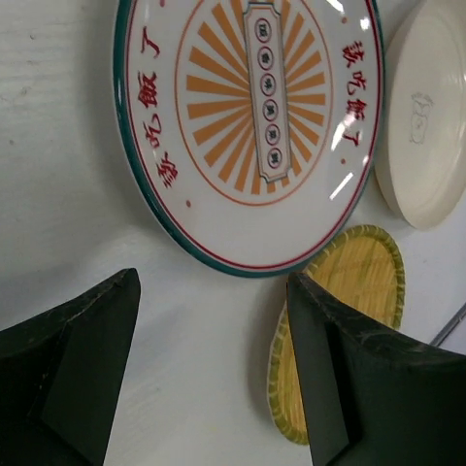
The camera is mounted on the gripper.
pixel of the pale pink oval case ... Can't see any pale pink oval case
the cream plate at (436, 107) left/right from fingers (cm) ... right 20
